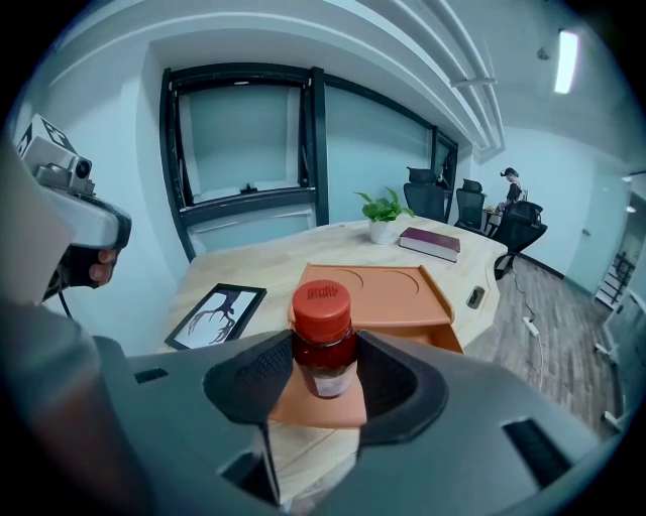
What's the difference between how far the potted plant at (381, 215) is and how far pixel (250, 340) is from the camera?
Depth-wise, the potted plant at (381, 215) exceeds pixel (250, 340) by 44.8 centimeters.
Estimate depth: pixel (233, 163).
Along the camera's viewing axis, pixel (233, 163) is 84.5 centimeters out.
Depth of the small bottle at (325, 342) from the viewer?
The camera is separated from the small bottle at (325, 342) by 9.0 centimeters.
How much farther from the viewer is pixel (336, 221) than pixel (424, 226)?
From the viewpoint, pixel (336, 221) is farther than pixel (424, 226) by approximately 49.2 centimeters.
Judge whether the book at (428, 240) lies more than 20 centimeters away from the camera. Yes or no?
Yes
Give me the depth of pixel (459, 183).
The camera sees pixel (459, 183) at a depth of 201.3 centimeters.
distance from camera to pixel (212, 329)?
Seen from the camera, pixel (212, 329) lies at a depth of 24.5 centimeters.
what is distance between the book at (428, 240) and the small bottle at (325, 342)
The direct distance between the book at (428, 240) and the small bottle at (325, 342) works out to 57.7 centimeters.
